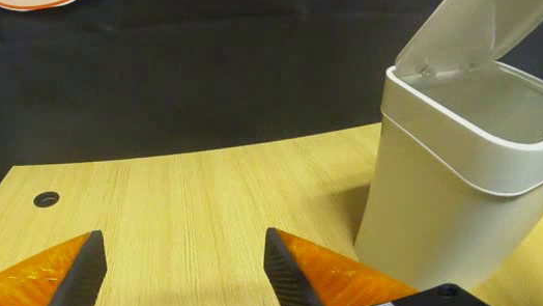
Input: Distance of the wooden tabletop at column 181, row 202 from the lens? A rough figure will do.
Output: Estimated at 0.58 m.
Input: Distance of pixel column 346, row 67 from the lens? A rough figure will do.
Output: Estimated at 0.63 m.
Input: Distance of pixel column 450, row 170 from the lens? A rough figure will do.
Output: Estimated at 0.25 m.
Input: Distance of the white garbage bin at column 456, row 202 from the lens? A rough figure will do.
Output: Estimated at 0.25 m.
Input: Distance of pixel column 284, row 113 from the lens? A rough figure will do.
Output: Estimated at 0.67 m.
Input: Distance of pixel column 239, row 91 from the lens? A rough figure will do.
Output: Estimated at 0.60 m.
